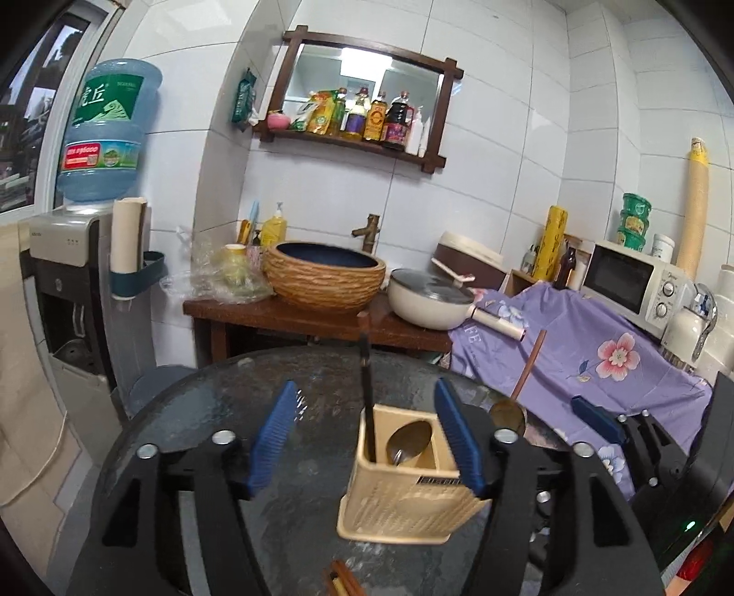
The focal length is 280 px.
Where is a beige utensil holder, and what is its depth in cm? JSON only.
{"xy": [416, 501], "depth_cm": 19.2}
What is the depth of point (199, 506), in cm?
4.7
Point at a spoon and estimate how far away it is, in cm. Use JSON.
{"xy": [408, 441], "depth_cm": 24.4}
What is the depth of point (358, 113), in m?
0.856
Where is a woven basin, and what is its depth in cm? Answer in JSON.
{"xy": [312, 276], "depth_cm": 71.9}
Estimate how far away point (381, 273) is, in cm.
82.9
